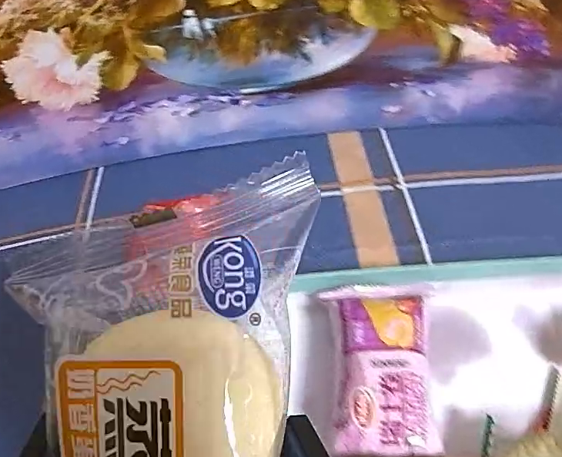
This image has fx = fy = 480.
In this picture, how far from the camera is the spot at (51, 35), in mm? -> 303 mm
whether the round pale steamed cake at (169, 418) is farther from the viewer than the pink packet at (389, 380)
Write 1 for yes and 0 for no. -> 0
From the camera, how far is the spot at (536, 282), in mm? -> 267 mm
